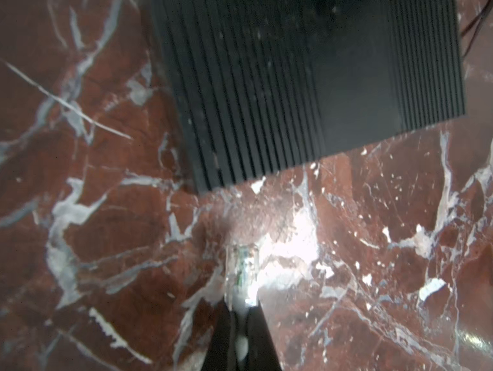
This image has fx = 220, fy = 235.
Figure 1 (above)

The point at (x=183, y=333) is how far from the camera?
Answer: 91 mm
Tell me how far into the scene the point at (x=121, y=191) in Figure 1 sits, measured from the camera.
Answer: 81 mm
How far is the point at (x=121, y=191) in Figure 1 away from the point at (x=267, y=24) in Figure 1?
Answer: 75 mm
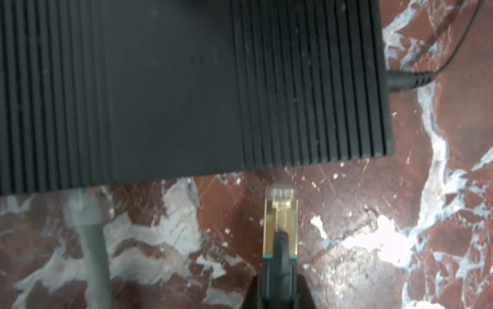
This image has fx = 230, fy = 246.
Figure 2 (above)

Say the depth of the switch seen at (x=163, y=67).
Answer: 80 mm
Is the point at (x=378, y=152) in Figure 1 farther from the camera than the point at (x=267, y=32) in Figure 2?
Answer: Yes
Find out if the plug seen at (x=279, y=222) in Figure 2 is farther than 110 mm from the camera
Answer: No
